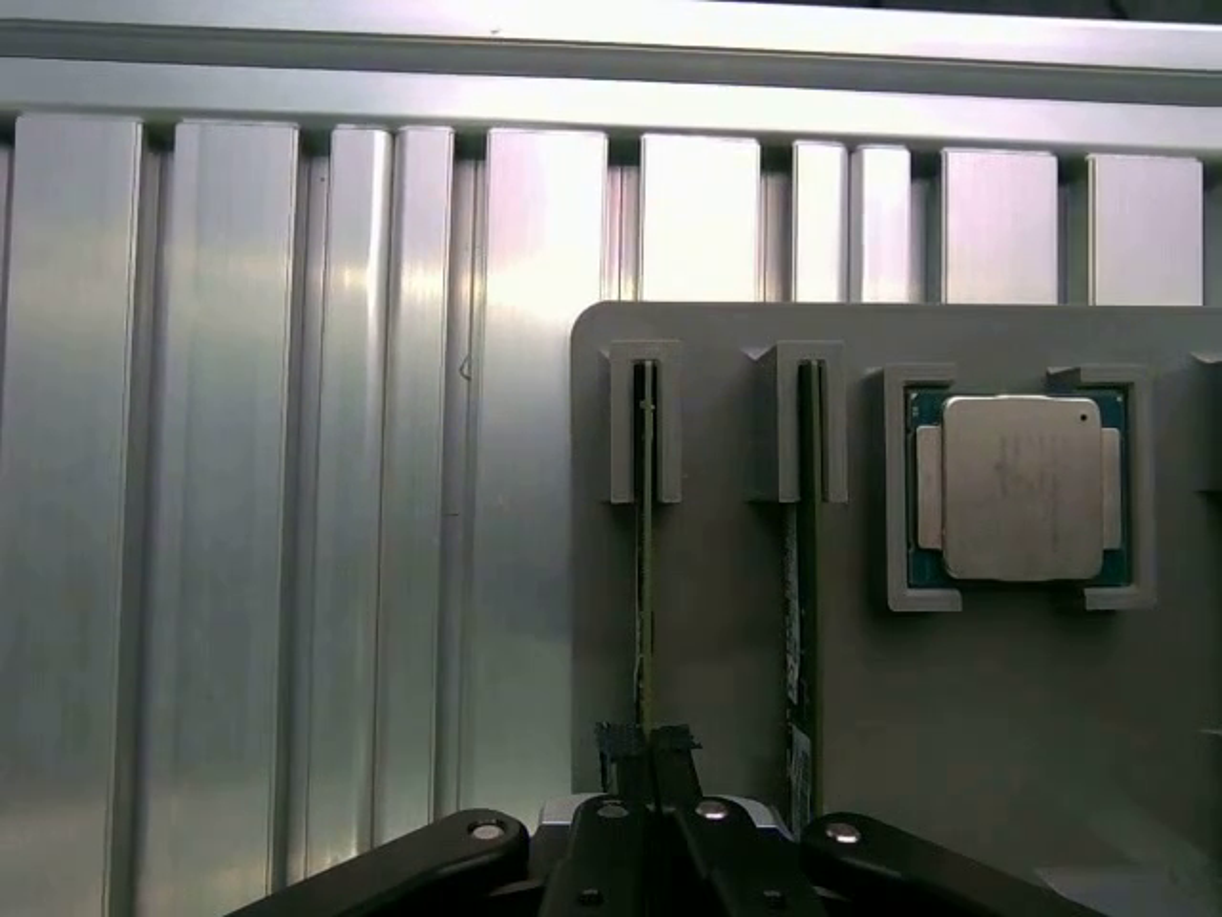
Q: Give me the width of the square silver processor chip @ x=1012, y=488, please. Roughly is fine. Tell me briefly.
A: Around 4 centimetres, I'd say.
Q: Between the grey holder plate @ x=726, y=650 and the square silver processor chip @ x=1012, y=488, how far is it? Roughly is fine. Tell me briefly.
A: About 8 centimetres.
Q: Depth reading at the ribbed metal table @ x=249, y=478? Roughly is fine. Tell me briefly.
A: The ribbed metal table @ x=249, y=478 sits about 19 centimetres away.
